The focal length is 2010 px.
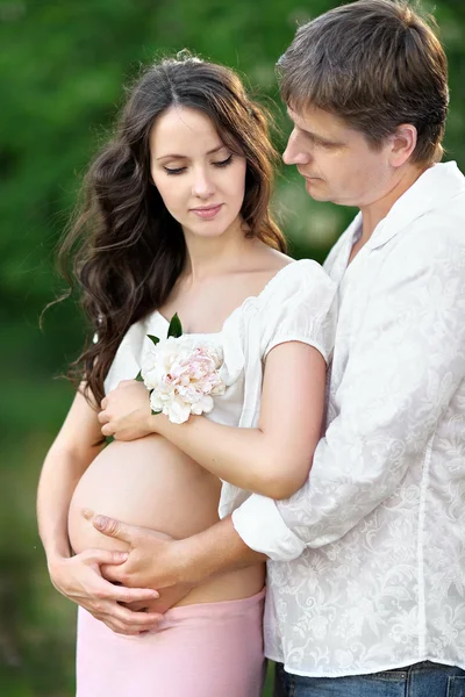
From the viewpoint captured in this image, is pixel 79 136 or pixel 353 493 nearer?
pixel 353 493

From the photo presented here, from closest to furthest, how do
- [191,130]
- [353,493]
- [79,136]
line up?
[353,493] < [191,130] < [79,136]

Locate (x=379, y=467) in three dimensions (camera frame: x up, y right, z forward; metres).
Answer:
(-0.24, 0.29, 3.96)

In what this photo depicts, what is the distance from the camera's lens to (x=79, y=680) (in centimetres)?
492

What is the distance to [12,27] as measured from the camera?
50.6 feet

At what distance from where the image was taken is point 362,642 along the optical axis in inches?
163

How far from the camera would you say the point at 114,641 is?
4.73 metres

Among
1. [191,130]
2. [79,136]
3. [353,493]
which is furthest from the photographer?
[79,136]

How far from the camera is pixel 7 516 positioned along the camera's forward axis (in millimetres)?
13273

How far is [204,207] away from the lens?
4887mm

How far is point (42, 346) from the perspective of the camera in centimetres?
1912

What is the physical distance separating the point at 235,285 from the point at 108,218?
0.59m

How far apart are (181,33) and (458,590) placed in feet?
32.4

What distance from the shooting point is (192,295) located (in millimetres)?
5208

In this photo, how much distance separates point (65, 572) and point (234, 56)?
25.3 ft

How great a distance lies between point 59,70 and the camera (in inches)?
570

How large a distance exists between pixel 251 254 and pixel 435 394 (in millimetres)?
1295

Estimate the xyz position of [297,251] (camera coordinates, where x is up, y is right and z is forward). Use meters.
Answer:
(0.61, 0.40, 12.54)

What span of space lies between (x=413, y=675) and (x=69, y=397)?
14048mm

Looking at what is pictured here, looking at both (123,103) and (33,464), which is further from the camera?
(33,464)

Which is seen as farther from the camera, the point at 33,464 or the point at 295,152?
the point at 33,464

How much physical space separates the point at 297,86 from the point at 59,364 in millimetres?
14662

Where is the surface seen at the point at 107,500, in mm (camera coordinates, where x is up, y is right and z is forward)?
(-360, -297, 4767)
